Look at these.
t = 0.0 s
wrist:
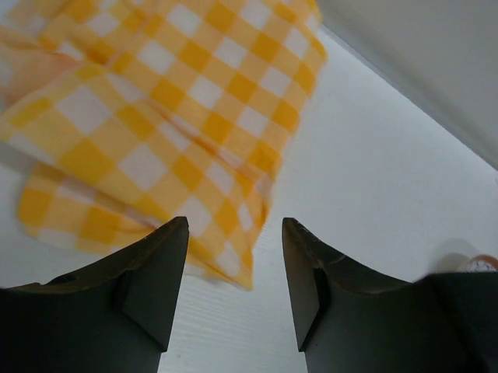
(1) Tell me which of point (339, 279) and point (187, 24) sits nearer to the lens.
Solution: Point (339, 279).
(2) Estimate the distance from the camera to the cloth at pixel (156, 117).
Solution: About 24.6 centimetres.
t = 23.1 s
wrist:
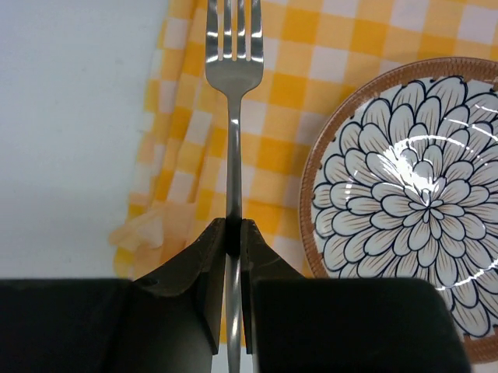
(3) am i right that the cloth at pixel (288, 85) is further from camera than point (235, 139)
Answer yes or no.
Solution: Yes.
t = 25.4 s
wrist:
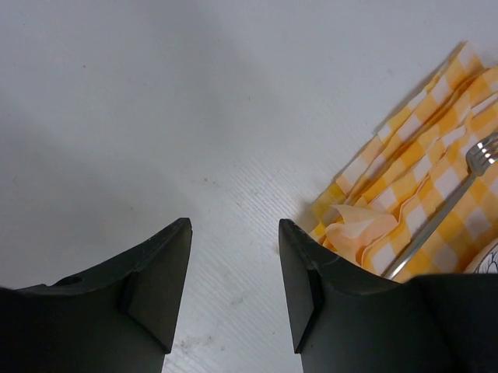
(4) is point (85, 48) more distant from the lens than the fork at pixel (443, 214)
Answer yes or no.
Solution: No.
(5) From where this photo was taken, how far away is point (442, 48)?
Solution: About 29.3 centimetres.
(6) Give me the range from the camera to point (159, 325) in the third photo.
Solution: About 9.6 centimetres.
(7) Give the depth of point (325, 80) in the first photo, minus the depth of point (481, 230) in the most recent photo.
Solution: 9.5 centimetres.
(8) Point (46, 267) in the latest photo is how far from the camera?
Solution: About 19.6 centimetres.
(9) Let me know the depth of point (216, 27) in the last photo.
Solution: About 22.7 centimetres.
